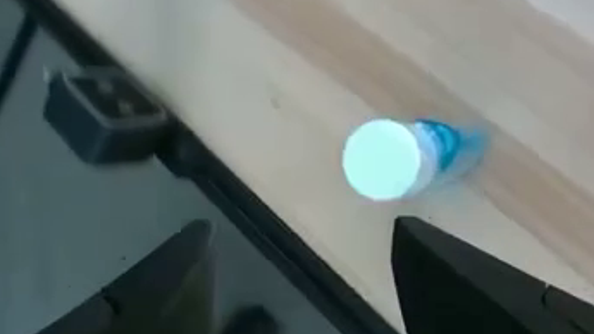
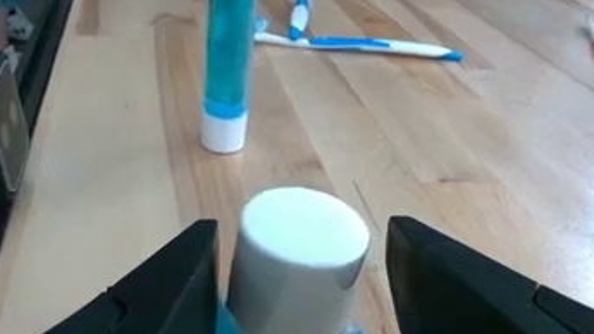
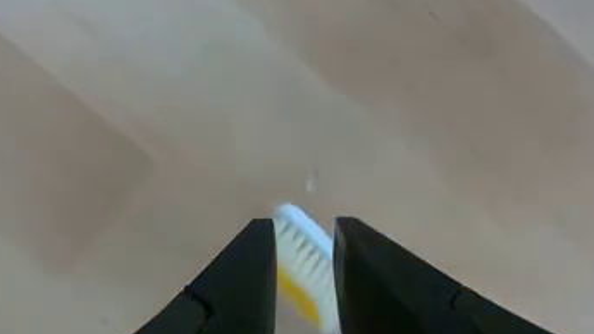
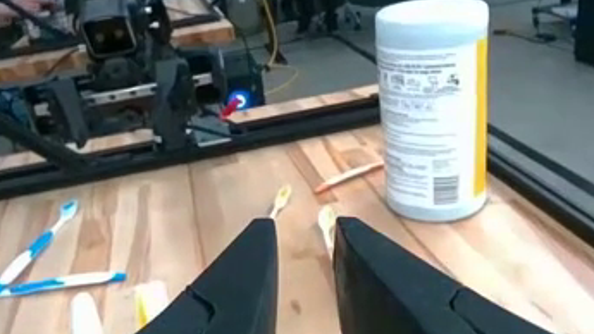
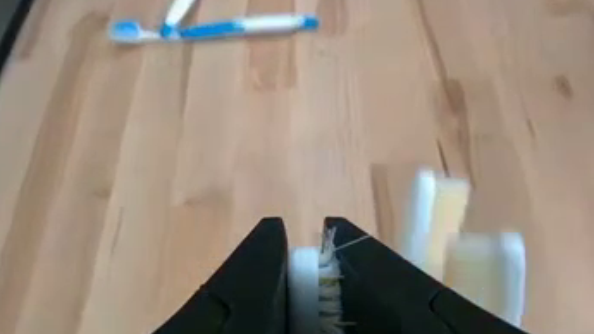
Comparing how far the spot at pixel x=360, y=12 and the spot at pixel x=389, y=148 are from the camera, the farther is the spot at pixel x=360, y=12.
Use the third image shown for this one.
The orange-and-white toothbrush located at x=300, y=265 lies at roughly 0.143 m from the camera.
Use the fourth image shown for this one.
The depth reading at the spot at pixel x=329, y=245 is 0.576 m.
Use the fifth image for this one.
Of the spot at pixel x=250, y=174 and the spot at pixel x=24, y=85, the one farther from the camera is the spot at pixel x=24, y=85.
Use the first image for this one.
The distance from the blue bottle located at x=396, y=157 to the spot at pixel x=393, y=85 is 0.097 m.
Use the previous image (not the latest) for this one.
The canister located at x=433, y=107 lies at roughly 0.543 m from the camera.
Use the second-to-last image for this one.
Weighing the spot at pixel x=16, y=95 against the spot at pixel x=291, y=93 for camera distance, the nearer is the spot at pixel x=16, y=95.
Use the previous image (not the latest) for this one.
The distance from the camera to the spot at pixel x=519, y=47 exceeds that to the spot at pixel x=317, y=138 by 3.116 m.
